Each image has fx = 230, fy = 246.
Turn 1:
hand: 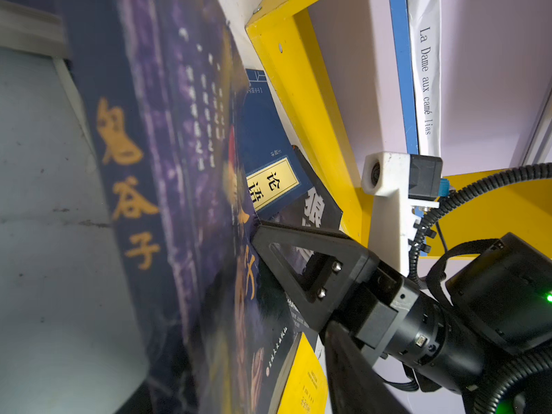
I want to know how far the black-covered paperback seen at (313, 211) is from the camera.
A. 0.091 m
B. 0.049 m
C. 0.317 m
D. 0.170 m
C
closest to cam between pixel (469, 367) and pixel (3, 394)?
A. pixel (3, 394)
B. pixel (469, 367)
A
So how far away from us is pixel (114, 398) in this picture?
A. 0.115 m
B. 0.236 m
A
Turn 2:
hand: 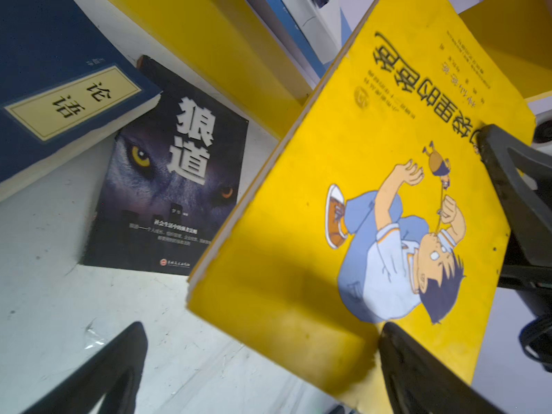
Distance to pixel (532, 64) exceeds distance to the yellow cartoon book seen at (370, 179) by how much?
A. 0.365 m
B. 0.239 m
B
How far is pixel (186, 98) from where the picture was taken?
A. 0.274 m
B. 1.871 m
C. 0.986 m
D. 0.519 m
A
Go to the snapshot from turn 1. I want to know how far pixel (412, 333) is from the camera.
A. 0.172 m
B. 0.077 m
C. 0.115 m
A
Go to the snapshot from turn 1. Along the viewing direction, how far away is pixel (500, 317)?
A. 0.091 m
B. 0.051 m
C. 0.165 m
C
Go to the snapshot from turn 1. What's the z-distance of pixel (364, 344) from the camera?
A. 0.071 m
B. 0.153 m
B
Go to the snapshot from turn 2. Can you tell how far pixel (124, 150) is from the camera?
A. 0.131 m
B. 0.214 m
B
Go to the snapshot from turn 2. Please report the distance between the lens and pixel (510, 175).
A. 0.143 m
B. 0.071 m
A
